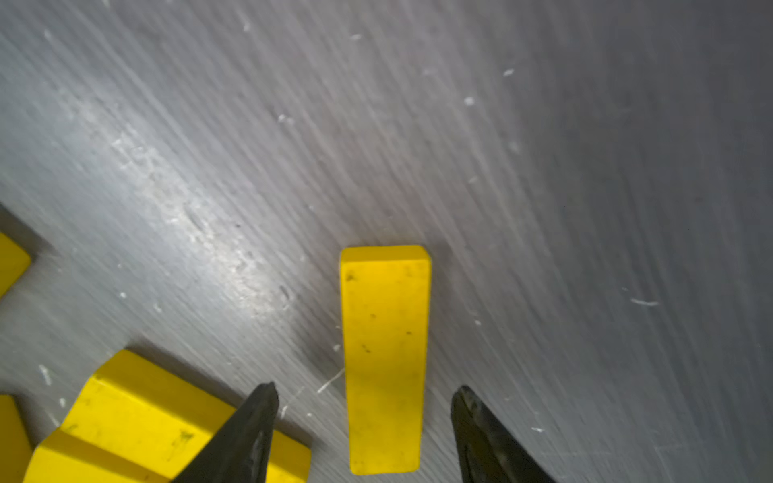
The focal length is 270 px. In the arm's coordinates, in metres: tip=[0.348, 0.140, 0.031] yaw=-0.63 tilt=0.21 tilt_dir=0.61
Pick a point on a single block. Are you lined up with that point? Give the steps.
Single block: pixel (384, 355)
Going straight down, the gripper lands at: (377, 391)
Gap right in the picture: about 0.002 m
Gap up in the picture: about 0.015 m
Picture right, in the arm's axes = (cos(yaw), sin(yaw)) = (cos(-0.63), sin(-0.63)) = (0.808, -0.589)
Picture up, in the arm's axes = (-sin(yaw), cos(yaw)) = (0.589, 0.808)
Move = gap right * picture right + gap up * picture up = 0.002 * (0.808, -0.589) + 0.015 * (0.589, 0.808) = (0.010, 0.011) m
New position = tip + move = (0.348, 0.140) + (0.010, 0.011) = (0.358, 0.151) m
Length of the move = sqrt(0.010^2 + 0.011^2) = 0.015 m
Lined up (within 0.02 m)? 0.015 < 0.02, so yes
